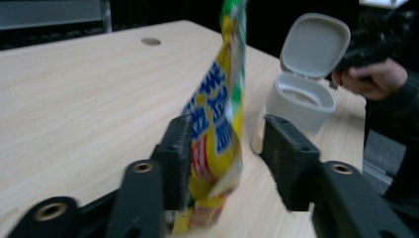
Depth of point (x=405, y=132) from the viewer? roughly 15.6 in
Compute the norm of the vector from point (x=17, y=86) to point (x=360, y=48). roughly 20.5 in
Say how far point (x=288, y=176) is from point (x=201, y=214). roughly 5.0 in
